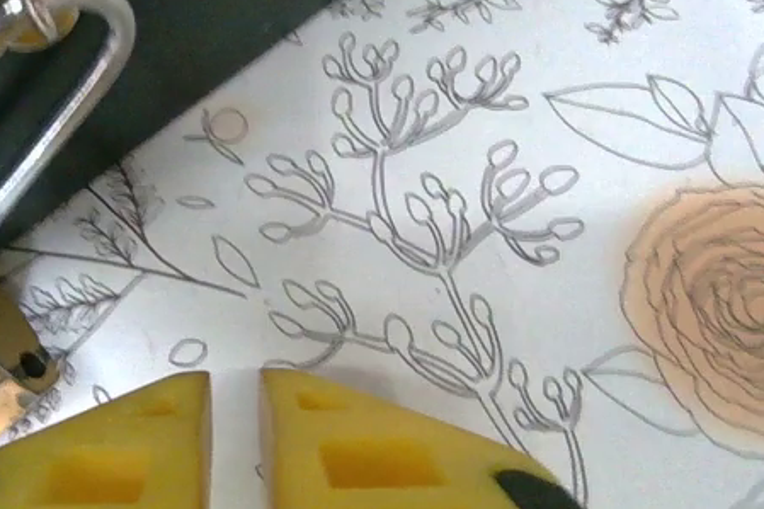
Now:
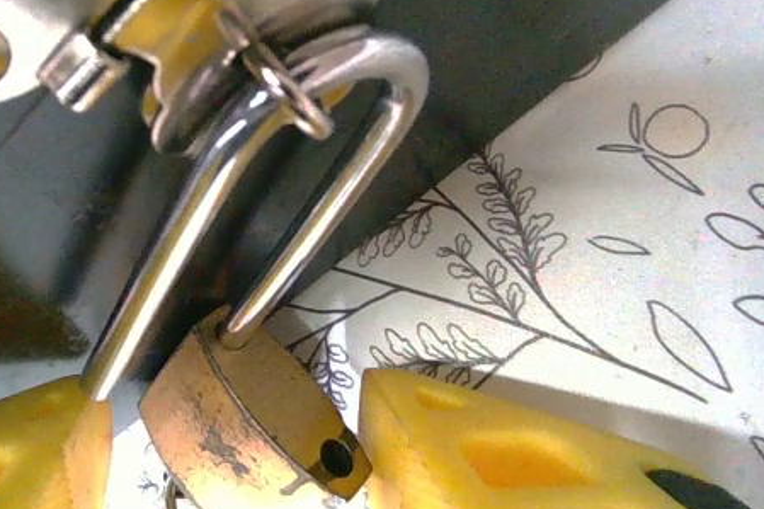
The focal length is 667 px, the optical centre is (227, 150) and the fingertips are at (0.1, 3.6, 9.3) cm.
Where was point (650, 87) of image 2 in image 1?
[214, 100]
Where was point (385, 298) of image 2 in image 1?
[34, 263]
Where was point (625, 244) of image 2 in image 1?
[199, 200]
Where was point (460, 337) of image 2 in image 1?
[89, 283]
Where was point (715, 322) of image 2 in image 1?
[250, 244]
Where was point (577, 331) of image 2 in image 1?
[170, 264]
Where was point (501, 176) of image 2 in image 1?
[123, 165]
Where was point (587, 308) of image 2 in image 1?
[176, 248]
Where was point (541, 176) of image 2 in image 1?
[148, 160]
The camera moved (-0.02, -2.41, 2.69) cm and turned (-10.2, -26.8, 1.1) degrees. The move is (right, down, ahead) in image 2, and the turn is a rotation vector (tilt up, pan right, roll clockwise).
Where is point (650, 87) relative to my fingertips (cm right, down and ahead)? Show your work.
In image 1: (214, 100)
Lens distortion: small
Without the rotation = (214, 100) rotated by (10.2, 26.8, -1.1) degrees = (551, -40)
Disparity in y = -40 - 87 = -127 px
Pixels from centre = -40 - 150 = -190 px
Depth = (focal length * move down - pixels from centre * move ahead) / disparity = (667 * (-2.41) - (-190) * 2.69) / (-127) = (-1607.47 - (-511.1)) / (-127) = -1096.37 / (-127) = 8.6 cm
Right of the camera = (x - centre x) * depth / focal length = (650 - 227) * 8.6 / 667 = 5.5 cm
Down from the camera = (y - centre y) * depth / focal length = (87 - 150) * 8.6 / 667 = -0.8 cm
Offset = (right, down, depth) - fingertips = (5.5, -0.8, 8.6) - (0.1, 3.6, 9.3) = (5.4, -4.4, -0.7) cm
Between the fingers? no
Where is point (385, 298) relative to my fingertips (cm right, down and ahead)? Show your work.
In image 1: (34, 263)
Lens distortion: small
Without the rotation = (34, 263) rotated by (10.2, 26.8, -1.1) degrees = (355, 140)
Disparity in y = 140 - 298 = -158 px
Pixels from centre = 140 - 150 = -10 px
Depth = (focal length * move down - pixels from centre * move ahead) / disparity = (667 * (-2.41) - (-10) * 2.69) / (-158) = (-1607.47 - (-26.9)) / (-158) = -1580.57 / (-158) = 10.0 cm
Right of the camera = (x - centre x) * depth / focal length = (385 - 227) * 10.0 / 667 = 2.4 cm
Down from the camera = (y - centre y) * depth / focal length = (298 - 150) * 10.0 / 667 = 2.2 cm
Offset = (right, down, depth) - fingertips = (2.4, 2.2, 10.0) - (0.1, 3.6, 9.3) = (2.3, -1.4, 0.7) cm
Between the fingers? maybe
